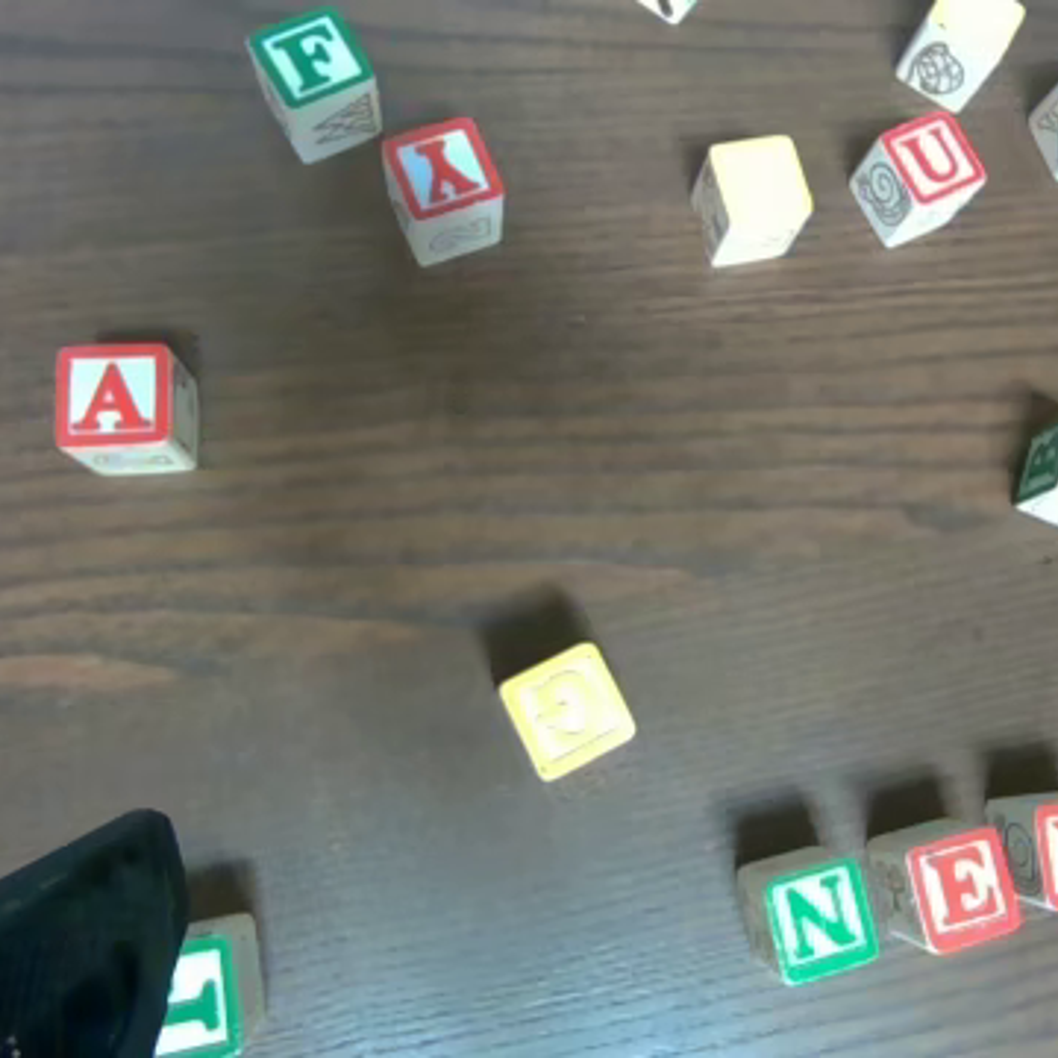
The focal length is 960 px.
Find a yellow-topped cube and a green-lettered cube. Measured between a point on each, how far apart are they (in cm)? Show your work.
Yellow-topped cube: pixel (753, 201), depth ≈ 31.0 cm
Green-lettered cube: pixel (310, 57), depth ≈ 29.5 cm
Offset across the image ≈ 14.5 cm
Depth offset = 31.0 − 29.5 = 1.5 cm
Distance = √(offset across the image² + depth offset²) = √(14.5² + 1.5²) = 14.6 cm
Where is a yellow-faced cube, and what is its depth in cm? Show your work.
Pixel: (568, 715)
Edges: (543, 661), (592, 759)
Size in the image = √((592 − 543)² + (759 − 661)²) = 110 px
True size ≈ 3.0 cm
Depth = focal length × true size ÷ size in the image = 960 × 3.0 ÷ 110 = 26.2 cm
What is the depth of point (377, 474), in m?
0.304
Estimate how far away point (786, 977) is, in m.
0.266
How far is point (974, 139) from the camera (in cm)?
36.8
